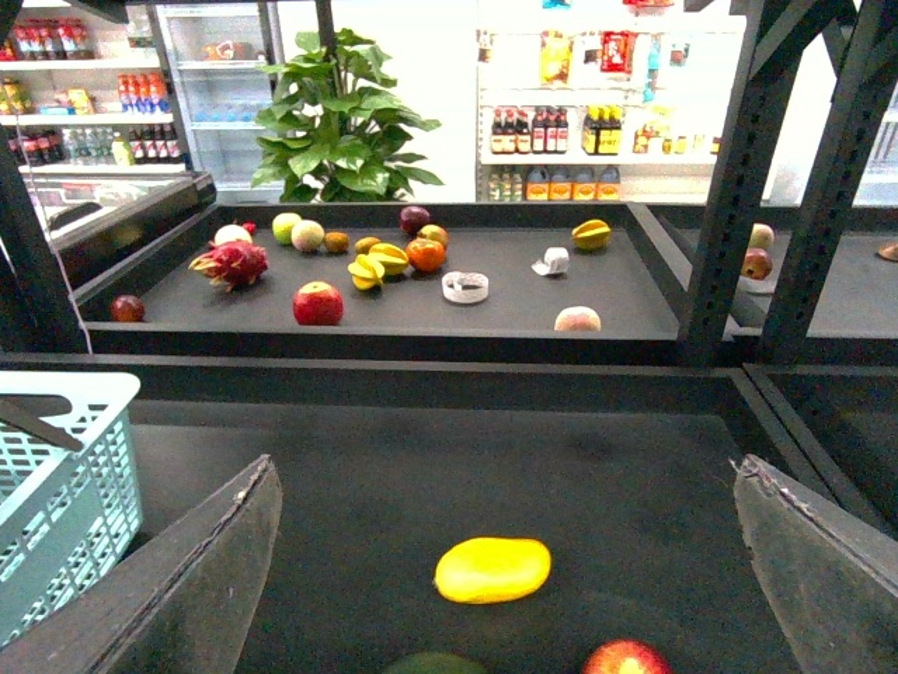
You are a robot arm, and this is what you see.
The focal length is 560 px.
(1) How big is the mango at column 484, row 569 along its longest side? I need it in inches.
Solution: 4.6 inches
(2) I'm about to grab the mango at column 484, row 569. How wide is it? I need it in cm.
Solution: 6.1 centimetres
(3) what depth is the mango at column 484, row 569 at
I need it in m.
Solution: 0.560 metres
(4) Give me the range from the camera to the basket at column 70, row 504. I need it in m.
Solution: 0.488 metres
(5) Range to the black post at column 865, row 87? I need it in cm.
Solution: 63.9 centimetres
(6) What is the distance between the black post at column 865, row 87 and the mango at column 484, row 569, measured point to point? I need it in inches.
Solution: 27.2 inches
